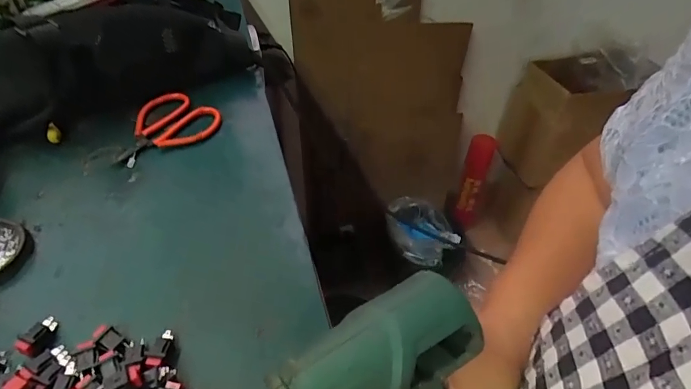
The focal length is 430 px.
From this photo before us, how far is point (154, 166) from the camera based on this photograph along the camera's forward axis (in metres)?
0.406

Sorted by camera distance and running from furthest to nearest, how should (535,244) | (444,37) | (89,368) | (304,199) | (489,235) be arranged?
1. (489,235)
2. (304,199)
3. (444,37)
4. (535,244)
5. (89,368)

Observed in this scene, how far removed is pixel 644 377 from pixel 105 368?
0.285 m

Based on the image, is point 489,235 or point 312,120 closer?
point 312,120

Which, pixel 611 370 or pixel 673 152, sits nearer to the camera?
pixel 611 370

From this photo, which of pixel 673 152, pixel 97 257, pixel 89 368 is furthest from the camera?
pixel 97 257

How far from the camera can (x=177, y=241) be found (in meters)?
0.356

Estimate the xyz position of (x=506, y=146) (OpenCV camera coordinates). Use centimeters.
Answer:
(36.7, -10.9, 97.5)

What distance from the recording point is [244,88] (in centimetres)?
50.4

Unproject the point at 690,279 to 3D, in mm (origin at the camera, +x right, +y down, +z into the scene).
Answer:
(125, 31, 156)

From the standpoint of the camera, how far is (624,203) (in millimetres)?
200

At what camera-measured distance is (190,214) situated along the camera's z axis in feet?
1.226

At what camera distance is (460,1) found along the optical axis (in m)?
0.755

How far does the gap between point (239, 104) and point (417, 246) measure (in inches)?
25.16

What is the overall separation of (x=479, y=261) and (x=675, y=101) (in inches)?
38.20

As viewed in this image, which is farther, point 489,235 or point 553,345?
point 489,235

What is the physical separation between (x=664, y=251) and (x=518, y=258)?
139 mm

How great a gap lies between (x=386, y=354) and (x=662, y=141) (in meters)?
0.157

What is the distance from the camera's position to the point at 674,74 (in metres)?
0.224

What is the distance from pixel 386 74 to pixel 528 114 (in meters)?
0.307

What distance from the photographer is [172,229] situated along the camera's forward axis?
0.362 metres

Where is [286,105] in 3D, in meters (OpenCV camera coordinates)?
(-0.116, -0.175, 0.842)

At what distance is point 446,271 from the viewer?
111.6cm
